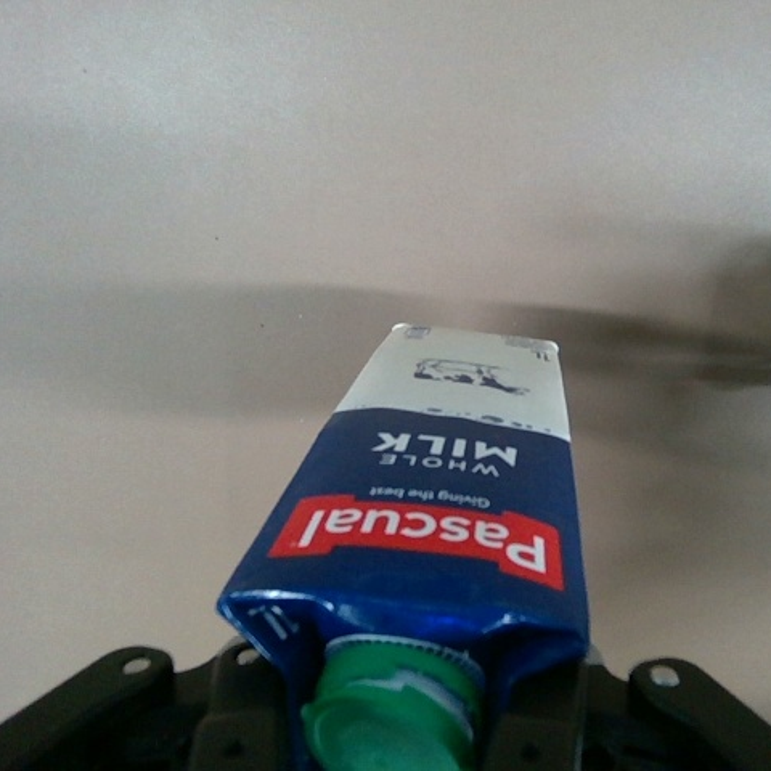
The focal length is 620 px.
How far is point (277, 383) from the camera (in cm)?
41.0
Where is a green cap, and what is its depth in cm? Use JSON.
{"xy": [397, 705], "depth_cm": 9.9}
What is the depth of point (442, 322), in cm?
39.5
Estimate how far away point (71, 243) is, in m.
0.377
